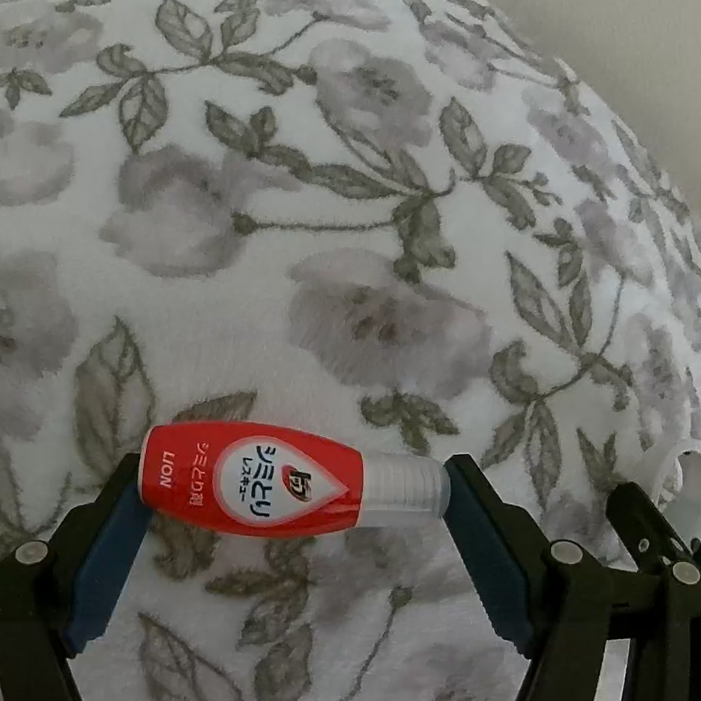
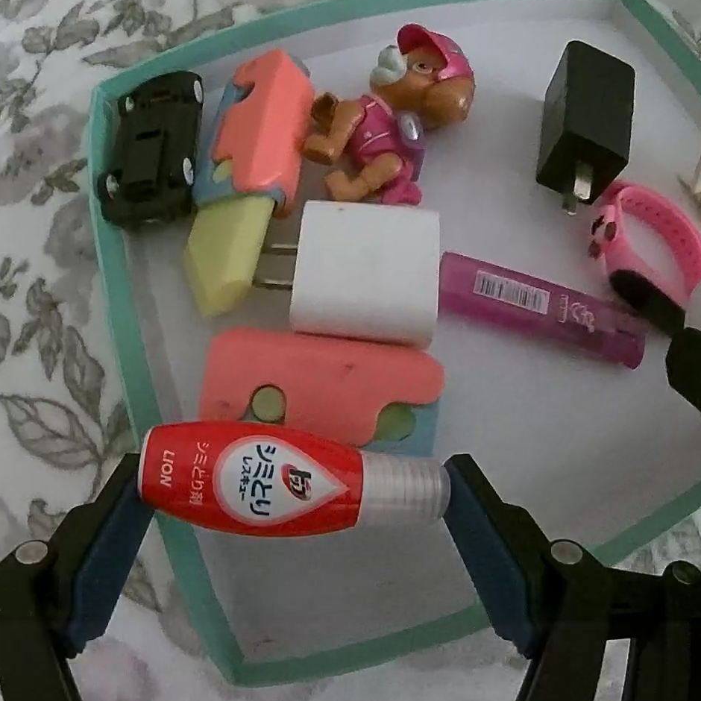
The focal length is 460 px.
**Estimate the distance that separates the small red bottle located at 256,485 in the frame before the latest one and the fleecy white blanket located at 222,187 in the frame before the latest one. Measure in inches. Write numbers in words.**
Four inches

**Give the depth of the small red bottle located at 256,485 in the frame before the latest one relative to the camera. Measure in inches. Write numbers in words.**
Four inches

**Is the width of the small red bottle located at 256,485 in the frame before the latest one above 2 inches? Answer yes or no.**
No

